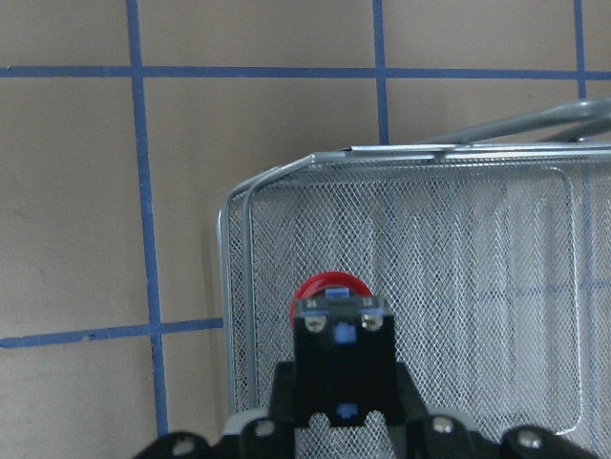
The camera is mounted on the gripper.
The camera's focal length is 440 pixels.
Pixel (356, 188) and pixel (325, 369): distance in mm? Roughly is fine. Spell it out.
Three hundred six millimetres.
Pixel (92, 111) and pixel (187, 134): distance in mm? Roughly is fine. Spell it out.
Eighty-six millimetres.
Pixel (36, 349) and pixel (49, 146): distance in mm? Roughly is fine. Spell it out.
One hundred eighty-three millimetres.
